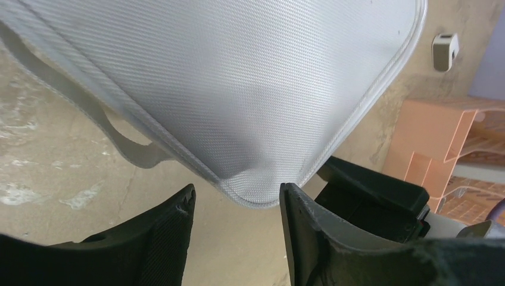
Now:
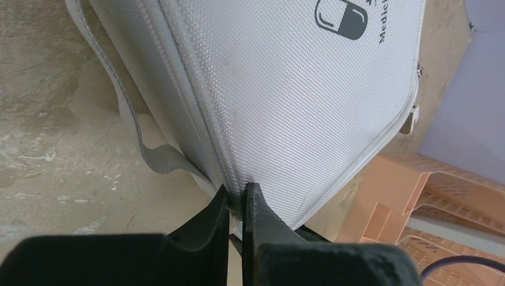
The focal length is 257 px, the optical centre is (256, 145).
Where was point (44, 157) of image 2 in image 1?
[28, 126]
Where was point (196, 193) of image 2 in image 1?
hidden
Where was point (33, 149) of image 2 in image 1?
[15, 119]
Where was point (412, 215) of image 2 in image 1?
[462, 164]
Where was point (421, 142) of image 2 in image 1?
[471, 80]
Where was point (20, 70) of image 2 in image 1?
out of view
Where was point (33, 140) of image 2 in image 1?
[13, 111]
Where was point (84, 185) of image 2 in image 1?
[74, 150]
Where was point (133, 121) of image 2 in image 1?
hidden
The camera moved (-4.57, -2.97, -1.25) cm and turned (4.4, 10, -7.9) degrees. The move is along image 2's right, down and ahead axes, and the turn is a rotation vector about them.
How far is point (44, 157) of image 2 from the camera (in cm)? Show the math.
Same point in image 1: (28, 126)
Lens distortion: small
Without the rotation = (28, 126) rotated by (-4.4, -10, 7.9) degrees = (-60, 103)
Disparity in x = -60 − 44 = -104 px
Pixels from centre = -60 − 256 = -316 px
Depth = (focal length × move right − pixels from centre × move ahead) / disparity = (257 × (-4.57) − (-316) × (-1.25)) / (-104) = (-1174.49 − 395) / (-104) = -1569.49 / (-104) = 15.1 cm
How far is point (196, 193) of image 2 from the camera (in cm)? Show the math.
Same point in image 1: hidden, so can't triangulate
Depth by eye ≈ 23.6 cm
